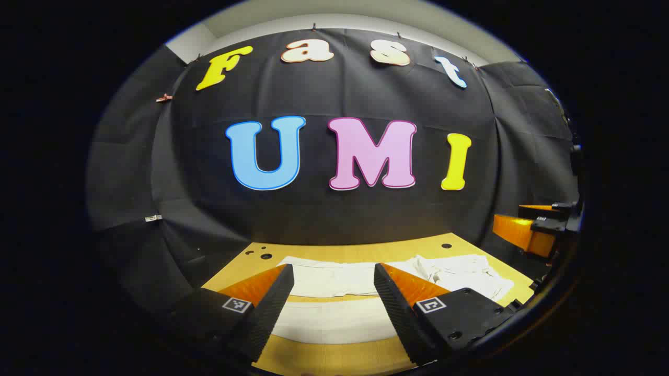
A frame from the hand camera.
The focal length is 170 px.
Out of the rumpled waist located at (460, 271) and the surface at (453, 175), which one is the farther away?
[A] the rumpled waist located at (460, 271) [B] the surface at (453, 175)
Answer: B
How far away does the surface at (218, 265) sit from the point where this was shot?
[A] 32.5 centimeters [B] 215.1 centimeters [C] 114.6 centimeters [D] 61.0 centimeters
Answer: D
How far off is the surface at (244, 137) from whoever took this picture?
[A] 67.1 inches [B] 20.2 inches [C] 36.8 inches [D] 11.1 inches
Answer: B
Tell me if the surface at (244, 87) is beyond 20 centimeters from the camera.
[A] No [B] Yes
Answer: B
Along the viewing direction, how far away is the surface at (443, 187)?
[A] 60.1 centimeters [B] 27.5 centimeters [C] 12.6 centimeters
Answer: A
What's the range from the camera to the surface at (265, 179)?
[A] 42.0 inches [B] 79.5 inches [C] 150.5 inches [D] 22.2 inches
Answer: D
